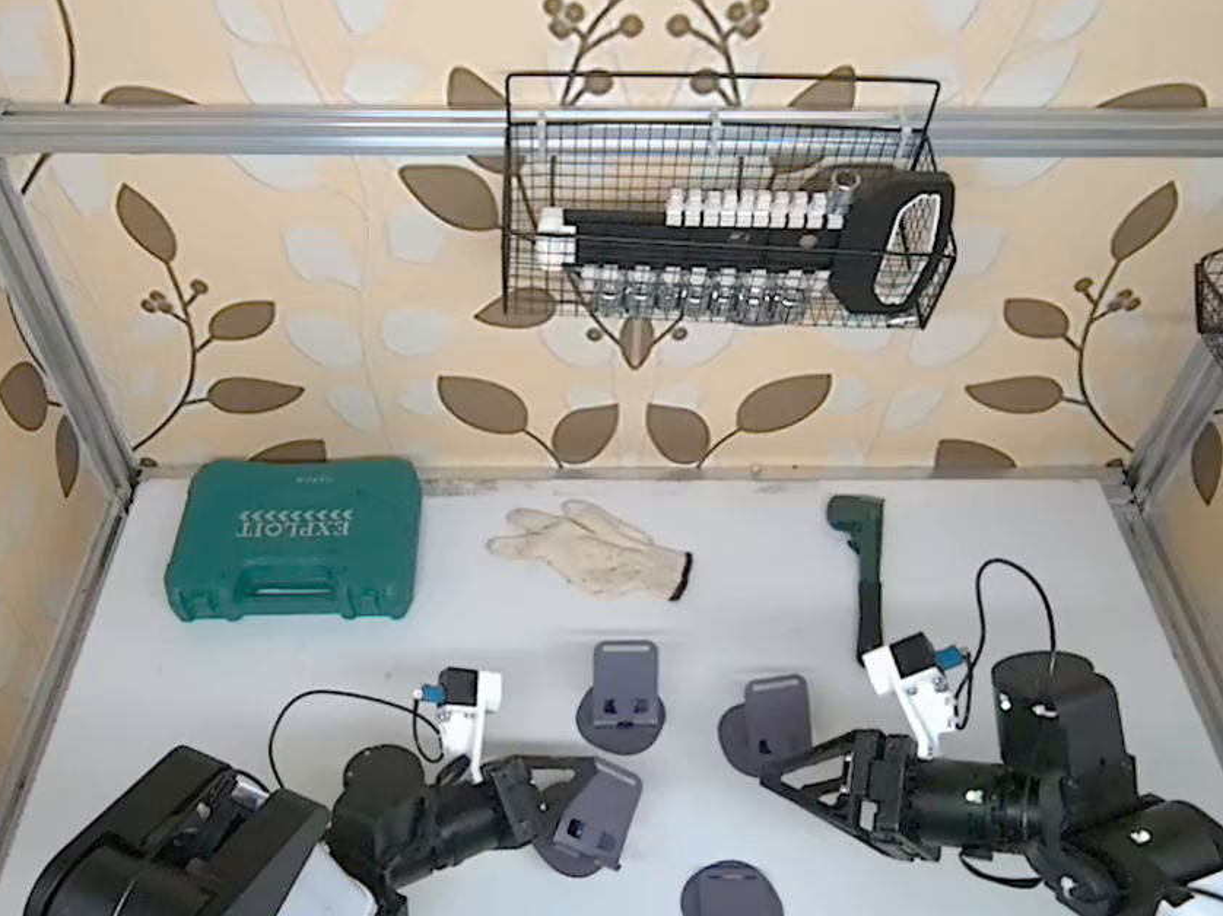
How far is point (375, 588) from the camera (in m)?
1.072
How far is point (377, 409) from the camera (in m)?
1.192
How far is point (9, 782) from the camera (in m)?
1.043
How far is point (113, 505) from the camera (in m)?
1.264
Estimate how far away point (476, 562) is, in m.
1.157
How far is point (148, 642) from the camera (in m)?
1.122
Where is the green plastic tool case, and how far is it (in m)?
(254, 536), 1.113 m
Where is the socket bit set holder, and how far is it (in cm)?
(860, 242), 84.5 cm
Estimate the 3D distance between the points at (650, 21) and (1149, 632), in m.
0.764
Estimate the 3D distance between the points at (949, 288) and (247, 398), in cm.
73.2
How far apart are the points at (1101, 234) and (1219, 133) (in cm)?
12.3
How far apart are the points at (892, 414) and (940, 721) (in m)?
0.565
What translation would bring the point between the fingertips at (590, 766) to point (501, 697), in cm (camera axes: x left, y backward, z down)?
7.1, 3.7, -6.1
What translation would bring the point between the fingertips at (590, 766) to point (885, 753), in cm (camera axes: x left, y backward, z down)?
-18.5, 20.1, -4.3
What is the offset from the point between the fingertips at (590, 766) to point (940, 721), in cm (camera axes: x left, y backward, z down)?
-23.3, 16.6, -5.9
